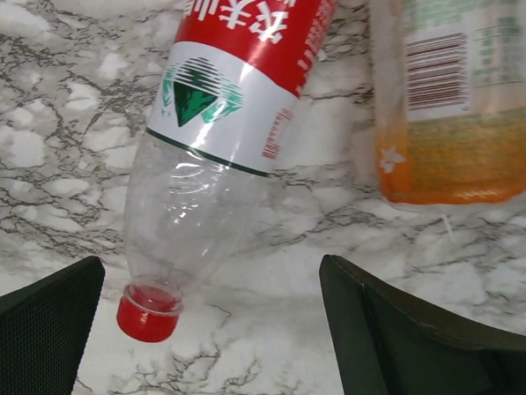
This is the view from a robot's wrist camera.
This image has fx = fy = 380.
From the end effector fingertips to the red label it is 9.2 cm.
